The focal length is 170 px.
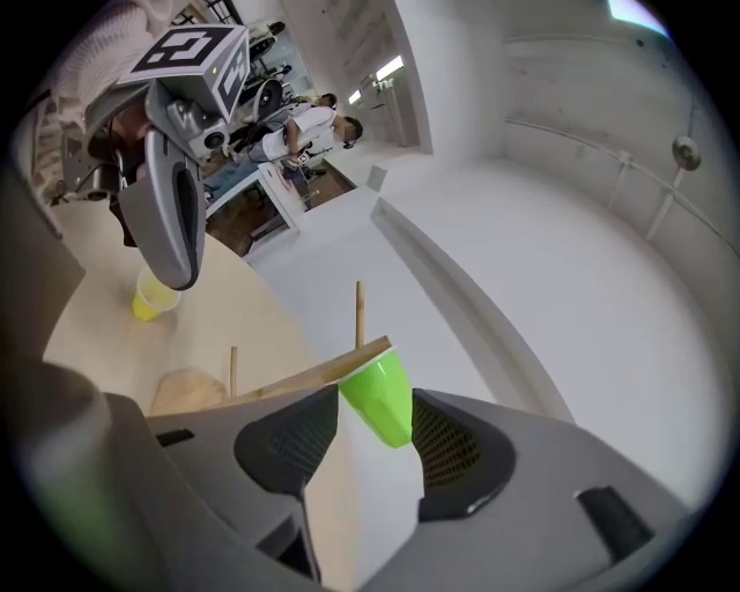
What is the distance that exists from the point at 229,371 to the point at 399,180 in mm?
1686

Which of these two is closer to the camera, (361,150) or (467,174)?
(467,174)

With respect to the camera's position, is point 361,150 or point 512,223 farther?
point 361,150

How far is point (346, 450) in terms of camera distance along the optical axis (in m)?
0.522

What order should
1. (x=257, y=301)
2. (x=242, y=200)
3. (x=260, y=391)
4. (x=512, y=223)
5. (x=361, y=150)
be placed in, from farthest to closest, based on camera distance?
(x=361, y=150)
(x=242, y=200)
(x=512, y=223)
(x=257, y=301)
(x=260, y=391)

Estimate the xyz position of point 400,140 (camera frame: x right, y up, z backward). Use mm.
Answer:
(557, 3088, -2708)

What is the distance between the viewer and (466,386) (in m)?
0.575

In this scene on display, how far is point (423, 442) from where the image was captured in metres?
0.085

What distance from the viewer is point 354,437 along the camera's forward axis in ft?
1.918

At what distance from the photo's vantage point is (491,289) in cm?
60.6

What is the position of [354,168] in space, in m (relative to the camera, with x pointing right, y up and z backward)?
(-0.304, 2.223, -2.576)

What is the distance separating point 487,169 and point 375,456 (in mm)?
2243

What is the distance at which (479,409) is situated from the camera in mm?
65

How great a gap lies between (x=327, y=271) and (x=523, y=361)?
1229 millimetres

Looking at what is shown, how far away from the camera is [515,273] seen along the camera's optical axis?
2.000 ft

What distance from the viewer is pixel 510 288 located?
582 mm

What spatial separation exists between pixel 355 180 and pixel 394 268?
71.60 inches
